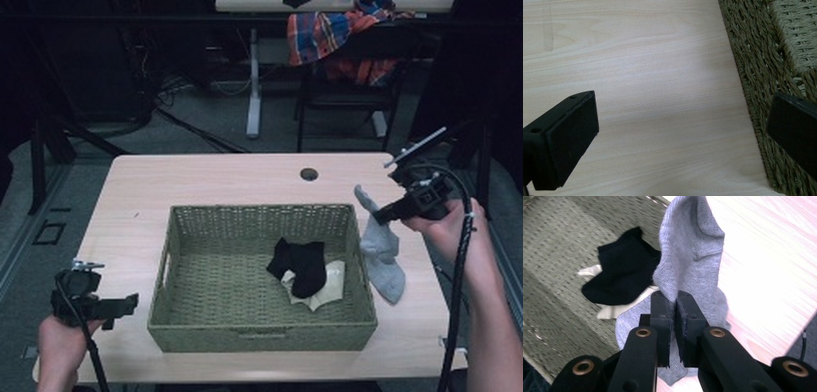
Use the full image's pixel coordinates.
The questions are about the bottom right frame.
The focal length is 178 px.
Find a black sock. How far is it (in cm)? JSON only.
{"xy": [620, 270], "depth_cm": 29.6}
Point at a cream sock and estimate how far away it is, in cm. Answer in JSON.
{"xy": [610, 309], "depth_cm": 30.9}
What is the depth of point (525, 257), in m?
0.356
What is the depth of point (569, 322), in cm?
32.7
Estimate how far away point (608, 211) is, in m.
0.356
